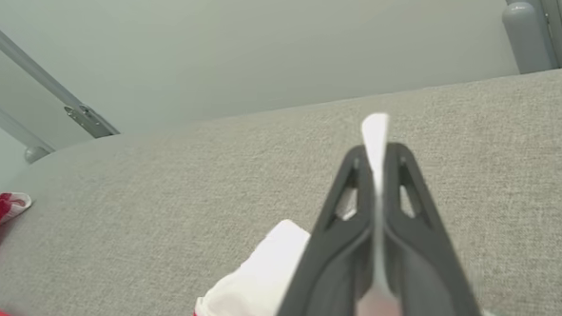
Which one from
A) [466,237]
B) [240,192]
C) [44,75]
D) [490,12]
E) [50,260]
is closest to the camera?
[466,237]

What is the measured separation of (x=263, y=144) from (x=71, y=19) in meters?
0.672

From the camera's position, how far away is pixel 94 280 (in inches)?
13.55

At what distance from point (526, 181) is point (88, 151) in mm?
467

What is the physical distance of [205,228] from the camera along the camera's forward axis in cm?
31.1

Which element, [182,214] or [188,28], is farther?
[188,28]

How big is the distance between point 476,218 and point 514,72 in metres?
0.428

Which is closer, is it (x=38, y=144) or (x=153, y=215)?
(x=153, y=215)

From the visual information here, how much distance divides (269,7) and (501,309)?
555 mm

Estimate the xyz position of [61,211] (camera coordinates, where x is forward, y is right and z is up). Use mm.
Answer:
(461, -195, -47)

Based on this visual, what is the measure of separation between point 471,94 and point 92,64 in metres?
0.854

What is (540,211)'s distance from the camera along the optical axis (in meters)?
0.188

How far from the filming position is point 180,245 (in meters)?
0.314

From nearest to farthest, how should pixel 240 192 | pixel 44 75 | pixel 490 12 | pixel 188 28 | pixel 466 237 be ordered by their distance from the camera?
pixel 466 237 → pixel 240 192 → pixel 490 12 → pixel 188 28 → pixel 44 75

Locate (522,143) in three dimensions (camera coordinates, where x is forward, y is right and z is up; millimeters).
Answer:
(219, 120, 7)

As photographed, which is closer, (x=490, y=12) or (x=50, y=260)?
(x=50, y=260)

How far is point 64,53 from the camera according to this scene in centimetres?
98.1

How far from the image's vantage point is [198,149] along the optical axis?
40.3 centimetres

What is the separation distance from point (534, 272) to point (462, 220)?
0.041 m

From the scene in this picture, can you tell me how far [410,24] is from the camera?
0.564 metres

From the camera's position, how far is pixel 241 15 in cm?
68.3

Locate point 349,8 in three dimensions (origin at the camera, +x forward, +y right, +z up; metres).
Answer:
(0.585, 0.087, 0.193)

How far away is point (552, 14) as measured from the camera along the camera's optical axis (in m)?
0.474
